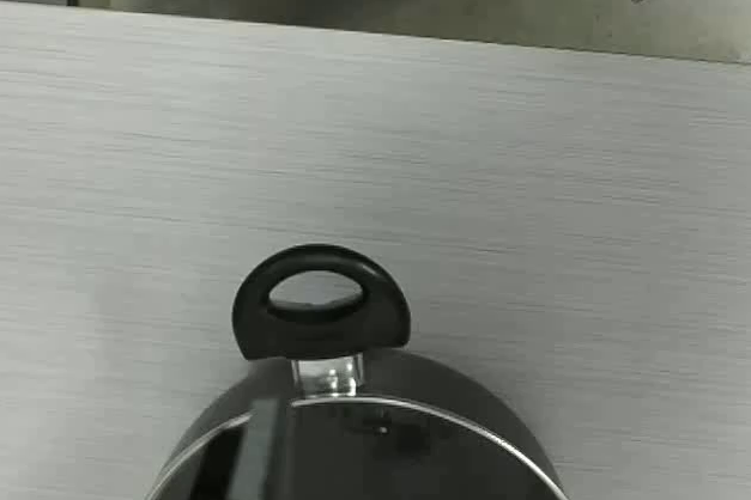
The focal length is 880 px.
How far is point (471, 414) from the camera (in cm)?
41.7
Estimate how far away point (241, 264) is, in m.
0.51
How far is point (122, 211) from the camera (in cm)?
50.8
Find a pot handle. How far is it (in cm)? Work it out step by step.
Location: (365, 323)
Edge pixels: (234, 302), (405, 302)
Span in pixels = 405 - 234 = 171 px
True span ~ 7.9 cm
Distance = focal length * true span / span in pixels = 880 * 7.9 / 171 = 40.7 cm
